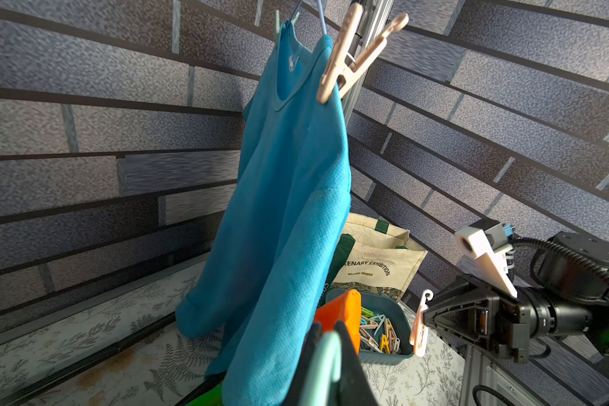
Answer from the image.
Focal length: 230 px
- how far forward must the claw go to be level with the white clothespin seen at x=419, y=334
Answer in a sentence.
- Measured along the approach axis, the fingertips are short of the white clothespin seen at x=419, y=334 by 5.0 inches.
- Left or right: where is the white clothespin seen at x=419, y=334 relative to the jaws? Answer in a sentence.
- With the gripper as reference, the white clothespin seen at x=419, y=334 sits to the right.
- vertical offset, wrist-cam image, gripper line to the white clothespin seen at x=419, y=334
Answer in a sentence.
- The vertical component of the white clothespin seen at x=419, y=334's offset from the gripper axis, in the wrist image, is 7.4 inches down.
